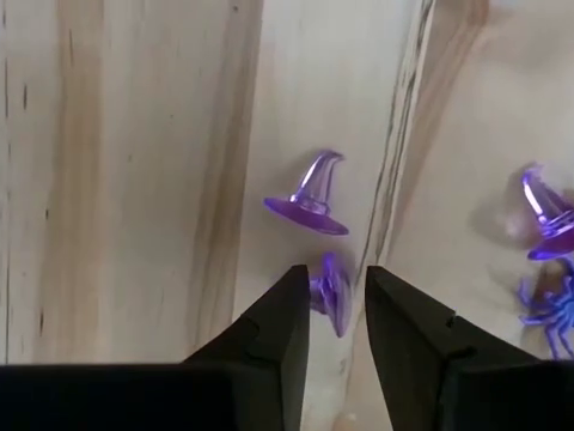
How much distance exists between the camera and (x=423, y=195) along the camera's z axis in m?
0.106

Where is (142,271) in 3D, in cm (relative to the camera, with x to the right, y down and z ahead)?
(-4.4, 1.7, 12.1)

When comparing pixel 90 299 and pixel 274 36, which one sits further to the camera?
pixel 90 299

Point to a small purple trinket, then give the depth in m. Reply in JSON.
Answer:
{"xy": [331, 287], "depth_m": 0.114}

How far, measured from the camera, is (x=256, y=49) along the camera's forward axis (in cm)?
10.4

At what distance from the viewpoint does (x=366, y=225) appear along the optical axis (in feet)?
0.360

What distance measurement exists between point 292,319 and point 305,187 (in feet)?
0.154

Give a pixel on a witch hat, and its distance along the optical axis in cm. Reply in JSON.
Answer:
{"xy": [310, 196], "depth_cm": 11.0}

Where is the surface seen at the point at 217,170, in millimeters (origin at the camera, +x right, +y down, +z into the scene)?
(-20, -13, 112)

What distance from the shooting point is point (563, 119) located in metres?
0.097

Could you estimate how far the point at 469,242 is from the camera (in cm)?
10.7

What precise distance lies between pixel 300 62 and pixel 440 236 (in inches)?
2.42

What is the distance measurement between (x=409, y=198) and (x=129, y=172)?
81mm

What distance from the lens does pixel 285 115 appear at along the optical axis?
0.106m

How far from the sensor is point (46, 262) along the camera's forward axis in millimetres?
125

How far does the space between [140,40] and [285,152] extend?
5.0cm

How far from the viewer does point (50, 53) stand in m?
0.111

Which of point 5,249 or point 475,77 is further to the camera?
point 5,249
